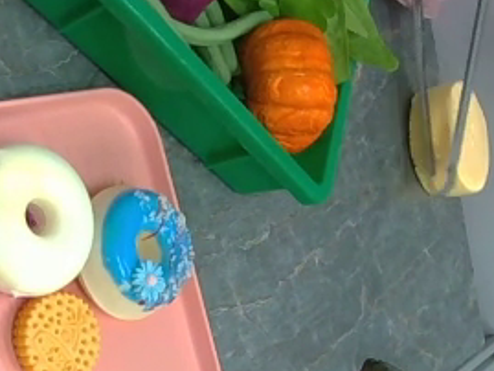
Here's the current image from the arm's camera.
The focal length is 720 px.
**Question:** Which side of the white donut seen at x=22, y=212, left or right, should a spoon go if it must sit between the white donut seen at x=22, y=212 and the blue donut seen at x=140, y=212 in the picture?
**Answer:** Right.

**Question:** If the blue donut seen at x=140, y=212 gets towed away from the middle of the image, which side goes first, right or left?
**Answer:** Left.

